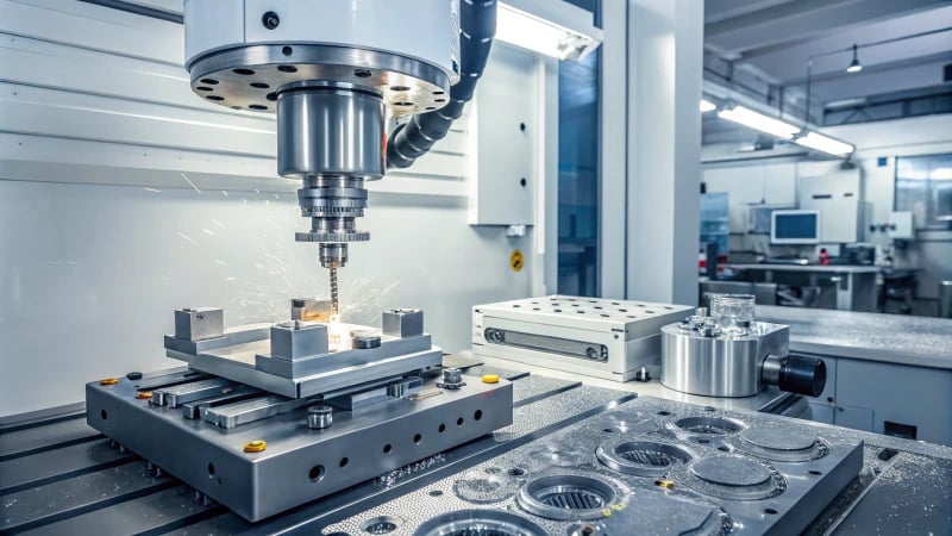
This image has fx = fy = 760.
farther of the spot at pixel column 106, row 17 and the perforated plate with holes seen at column 315, row 63: The spot at pixel column 106, row 17.
the cylindrical metal part seen at column 331, row 132 depth value: 3 feet.
the metal block seen at column 296, row 444 z-depth: 3 feet.
depth to the spot at pixel column 85, row 298: 4 feet.
